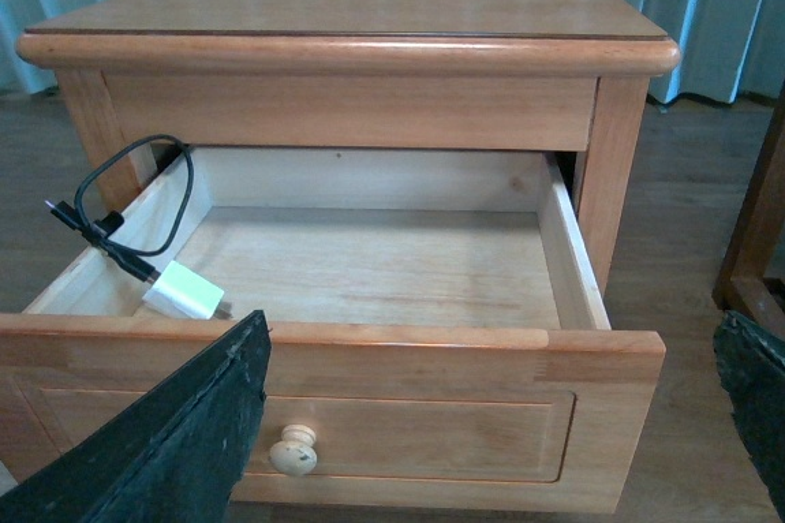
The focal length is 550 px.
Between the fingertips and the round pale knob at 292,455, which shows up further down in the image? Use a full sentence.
In the image, the round pale knob at 292,455 appears further down.

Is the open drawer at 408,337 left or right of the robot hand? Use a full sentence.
Measured against the claw, the open drawer at 408,337 lies left.

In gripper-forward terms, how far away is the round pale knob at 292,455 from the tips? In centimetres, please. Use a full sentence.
The remaining forward travel before the fingers are even with the round pale knob at 292,455 is 9.9 centimetres.

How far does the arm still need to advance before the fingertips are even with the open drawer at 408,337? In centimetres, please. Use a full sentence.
In the pointing direction, the distance still to close between the jaws and the open drawer at 408,337 is 11.8 centimetres.

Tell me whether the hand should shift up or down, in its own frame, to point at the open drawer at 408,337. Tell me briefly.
Move the gripper down.

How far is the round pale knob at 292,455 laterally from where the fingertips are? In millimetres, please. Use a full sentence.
The left-right offset of the round pale knob at 292,455 with respect to the end effector is 83 millimetres left.

